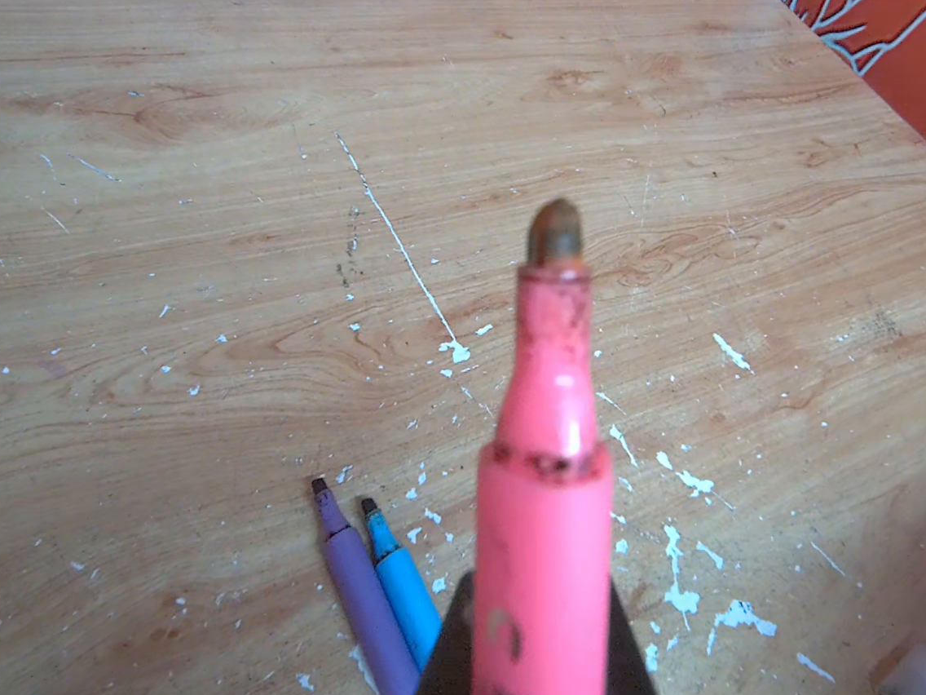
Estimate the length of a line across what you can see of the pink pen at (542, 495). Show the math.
True size ~ 1.4 cm
Edge pixels: (478, 494), (611, 498)
Size in pixels = sqrt((611 - 478)**2 + (498 - 494)**2) = 133 px
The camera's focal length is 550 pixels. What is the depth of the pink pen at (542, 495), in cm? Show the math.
Depth = focal length * true size / size in pixels = 550 * 1.4 / 133 = 5.8 cm
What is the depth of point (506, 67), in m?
0.463
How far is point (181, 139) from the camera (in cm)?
34.1
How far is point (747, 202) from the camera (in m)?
0.438
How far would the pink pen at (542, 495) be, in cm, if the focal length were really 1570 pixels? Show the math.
Depth = focal length * true size / size in pixels = 1570 * 1.4 / 133 = 16.5 cm
